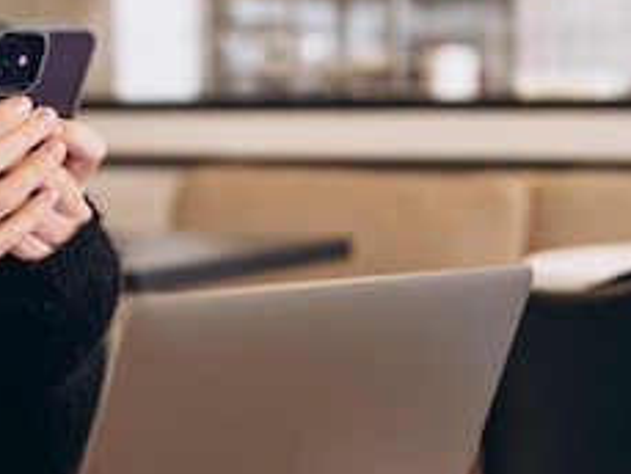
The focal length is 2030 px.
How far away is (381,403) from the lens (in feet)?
3.44

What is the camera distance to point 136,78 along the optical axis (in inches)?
271

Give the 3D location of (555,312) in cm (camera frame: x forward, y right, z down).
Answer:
(232, 27, 8)

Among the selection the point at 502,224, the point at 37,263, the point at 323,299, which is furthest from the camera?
the point at 502,224

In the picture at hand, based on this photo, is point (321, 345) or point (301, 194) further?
point (301, 194)

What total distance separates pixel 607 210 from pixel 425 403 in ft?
10.5

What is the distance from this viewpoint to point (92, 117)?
5168 mm

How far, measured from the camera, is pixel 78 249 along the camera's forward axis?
1271mm

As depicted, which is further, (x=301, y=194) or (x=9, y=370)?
(x=301, y=194)

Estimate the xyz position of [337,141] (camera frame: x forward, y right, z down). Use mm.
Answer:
(4852, 52, -226)

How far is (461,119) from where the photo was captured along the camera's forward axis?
470 centimetres

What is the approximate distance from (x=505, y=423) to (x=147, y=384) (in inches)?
64.8

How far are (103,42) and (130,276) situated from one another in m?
3.70

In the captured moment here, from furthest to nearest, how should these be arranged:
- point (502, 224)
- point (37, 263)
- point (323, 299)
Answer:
point (502, 224) > point (37, 263) > point (323, 299)

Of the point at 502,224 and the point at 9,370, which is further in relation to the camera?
the point at 502,224

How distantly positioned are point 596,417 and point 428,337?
4.46 feet

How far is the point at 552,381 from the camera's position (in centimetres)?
240

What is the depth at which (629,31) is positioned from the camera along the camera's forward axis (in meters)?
7.64

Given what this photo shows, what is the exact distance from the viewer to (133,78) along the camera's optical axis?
6.88 m

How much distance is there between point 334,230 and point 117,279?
322 centimetres

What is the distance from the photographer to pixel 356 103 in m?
4.82

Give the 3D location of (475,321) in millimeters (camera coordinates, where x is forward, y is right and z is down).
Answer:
(1076, 83, 44)

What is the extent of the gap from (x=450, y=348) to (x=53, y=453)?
0.35 meters
